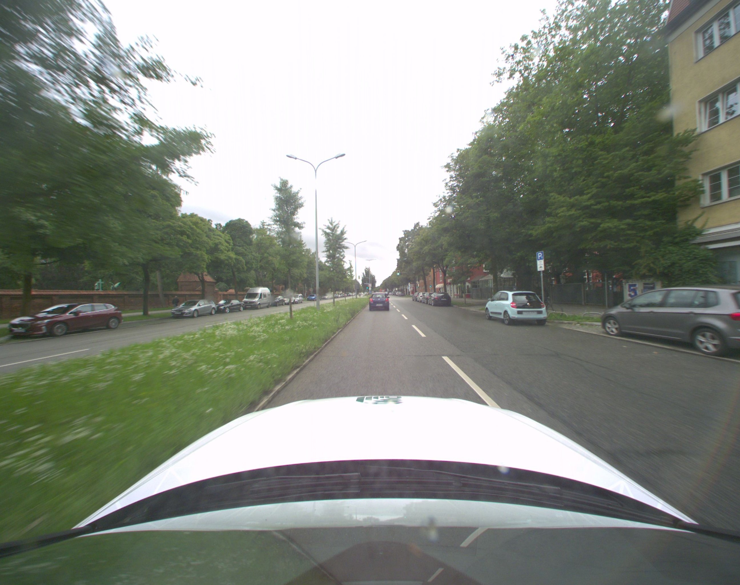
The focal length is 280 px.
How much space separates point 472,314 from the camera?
60.7 ft

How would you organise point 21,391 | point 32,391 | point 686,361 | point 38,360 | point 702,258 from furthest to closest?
point 702,258, point 38,360, point 686,361, point 21,391, point 32,391

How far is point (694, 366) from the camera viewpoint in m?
5.44

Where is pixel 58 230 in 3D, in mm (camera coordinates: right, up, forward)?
(-4374, 824, 3828)

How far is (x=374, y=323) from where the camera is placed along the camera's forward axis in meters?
13.7

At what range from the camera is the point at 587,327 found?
1094 cm

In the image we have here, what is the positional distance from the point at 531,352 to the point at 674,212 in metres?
12.5

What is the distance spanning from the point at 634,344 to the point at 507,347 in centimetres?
360

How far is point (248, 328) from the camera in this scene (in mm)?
9006

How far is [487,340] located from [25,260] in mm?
9538

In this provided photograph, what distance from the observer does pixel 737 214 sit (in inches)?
418

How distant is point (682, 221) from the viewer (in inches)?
492

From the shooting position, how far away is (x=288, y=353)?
5.83 meters

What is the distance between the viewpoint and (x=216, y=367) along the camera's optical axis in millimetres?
4355

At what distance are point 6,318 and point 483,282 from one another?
48.5m

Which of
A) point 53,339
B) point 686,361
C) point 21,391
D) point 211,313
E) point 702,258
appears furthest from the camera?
point 211,313

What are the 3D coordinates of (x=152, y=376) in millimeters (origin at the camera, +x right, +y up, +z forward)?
(-3264, -1227, 4049)

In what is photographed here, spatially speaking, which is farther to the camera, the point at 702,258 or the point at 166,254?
the point at 702,258

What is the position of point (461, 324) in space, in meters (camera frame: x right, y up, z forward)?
(4.03, -1.55, 12.90)

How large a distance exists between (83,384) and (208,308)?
24.4 meters

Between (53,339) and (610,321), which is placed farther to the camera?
(53,339)

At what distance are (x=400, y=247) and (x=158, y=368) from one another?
4687cm

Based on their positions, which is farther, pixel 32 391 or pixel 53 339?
pixel 53 339
